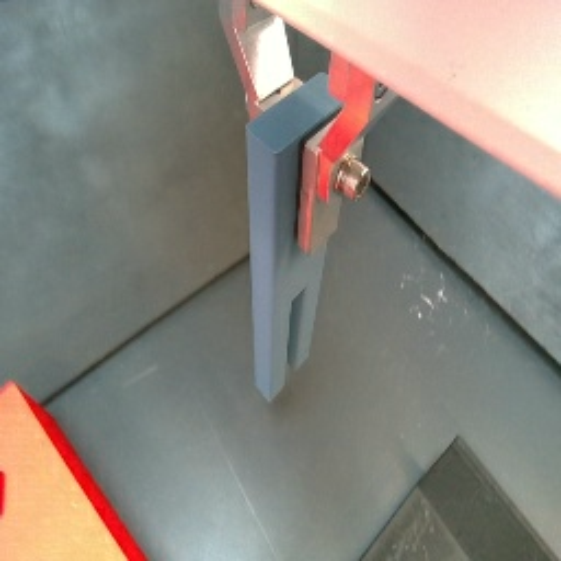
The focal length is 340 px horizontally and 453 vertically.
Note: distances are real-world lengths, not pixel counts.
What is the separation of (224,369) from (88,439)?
0.367 ft

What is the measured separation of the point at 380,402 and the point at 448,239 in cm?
14.5

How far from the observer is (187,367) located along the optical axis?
0.959ft

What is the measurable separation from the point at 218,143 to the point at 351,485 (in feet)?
0.797

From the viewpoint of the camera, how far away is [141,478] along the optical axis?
252 mm

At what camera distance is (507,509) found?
8.27 inches

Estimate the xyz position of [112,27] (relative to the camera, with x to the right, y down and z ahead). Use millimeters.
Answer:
(-129, -153, 271)

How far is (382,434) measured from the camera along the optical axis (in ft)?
0.871

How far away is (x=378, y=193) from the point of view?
1.262ft

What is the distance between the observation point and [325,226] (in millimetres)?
152

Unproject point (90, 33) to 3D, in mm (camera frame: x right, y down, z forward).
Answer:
(-143, -146, 265)

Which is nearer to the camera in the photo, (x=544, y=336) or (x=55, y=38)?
(x=55, y=38)

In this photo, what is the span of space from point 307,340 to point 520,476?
17.9cm

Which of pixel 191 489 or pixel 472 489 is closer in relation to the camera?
pixel 472 489

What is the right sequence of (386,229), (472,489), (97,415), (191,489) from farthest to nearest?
(386,229), (97,415), (191,489), (472,489)

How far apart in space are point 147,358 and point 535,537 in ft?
0.944

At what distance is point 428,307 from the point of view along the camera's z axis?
0.317 meters

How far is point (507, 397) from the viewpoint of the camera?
10.93 inches

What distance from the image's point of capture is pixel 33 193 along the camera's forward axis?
0.258m

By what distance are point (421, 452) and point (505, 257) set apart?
0.155 meters

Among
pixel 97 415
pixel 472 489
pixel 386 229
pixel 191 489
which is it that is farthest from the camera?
pixel 386 229

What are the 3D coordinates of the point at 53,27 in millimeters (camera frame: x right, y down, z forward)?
(-165, -144, 255)

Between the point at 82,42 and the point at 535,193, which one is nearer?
the point at 82,42
